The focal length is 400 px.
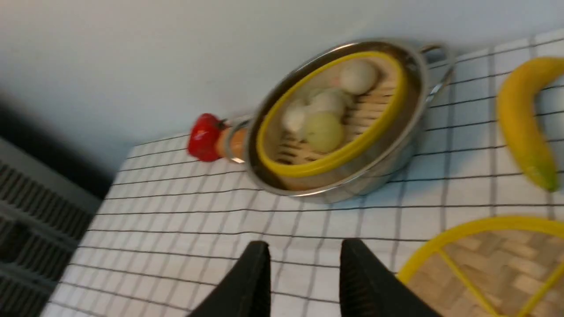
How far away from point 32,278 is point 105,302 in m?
0.420

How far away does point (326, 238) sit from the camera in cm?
47.6

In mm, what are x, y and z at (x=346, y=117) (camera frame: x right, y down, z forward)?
(71, -62, 508)

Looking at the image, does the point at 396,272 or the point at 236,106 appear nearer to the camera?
the point at 396,272

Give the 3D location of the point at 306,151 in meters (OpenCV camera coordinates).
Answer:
(0.021, -0.019, 0.516)

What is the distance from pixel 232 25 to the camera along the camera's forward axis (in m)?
0.621

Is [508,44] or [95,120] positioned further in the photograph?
[95,120]

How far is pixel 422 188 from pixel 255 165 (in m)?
0.223

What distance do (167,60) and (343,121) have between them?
0.389 meters

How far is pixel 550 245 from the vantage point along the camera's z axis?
0.318 metres

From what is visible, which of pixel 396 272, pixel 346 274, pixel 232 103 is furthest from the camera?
pixel 232 103

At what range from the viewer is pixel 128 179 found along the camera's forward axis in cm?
93.5

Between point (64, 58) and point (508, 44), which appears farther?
point (64, 58)

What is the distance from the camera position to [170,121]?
2.917 feet

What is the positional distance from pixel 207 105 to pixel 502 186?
578 mm

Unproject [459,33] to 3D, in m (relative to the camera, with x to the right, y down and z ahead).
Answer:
(0.224, -0.176, 0.534)

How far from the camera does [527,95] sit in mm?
409

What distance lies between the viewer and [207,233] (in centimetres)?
63.2

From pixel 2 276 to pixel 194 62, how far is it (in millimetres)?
700

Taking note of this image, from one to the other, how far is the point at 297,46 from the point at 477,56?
0.844ft

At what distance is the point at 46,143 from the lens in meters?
1.146

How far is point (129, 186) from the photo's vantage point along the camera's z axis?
91.5 cm

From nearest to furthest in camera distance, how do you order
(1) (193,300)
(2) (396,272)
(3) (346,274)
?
1. (3) (346,274)
2. (2) (396,272)
3. (1) (193,300)
